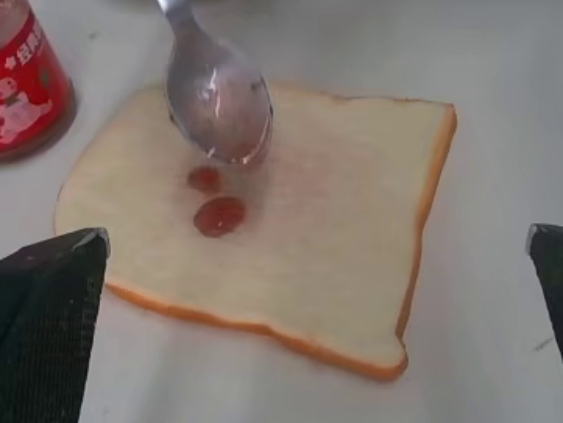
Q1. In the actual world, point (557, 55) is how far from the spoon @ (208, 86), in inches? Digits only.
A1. 6.2

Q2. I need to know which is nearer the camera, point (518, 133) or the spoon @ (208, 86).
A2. spoon @ (208, 86)

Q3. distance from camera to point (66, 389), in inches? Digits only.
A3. 3.2

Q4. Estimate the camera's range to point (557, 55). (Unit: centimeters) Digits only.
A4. 25.8

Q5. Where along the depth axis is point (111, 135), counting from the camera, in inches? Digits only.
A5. 9.8

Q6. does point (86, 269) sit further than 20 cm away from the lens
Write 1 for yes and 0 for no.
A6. 0

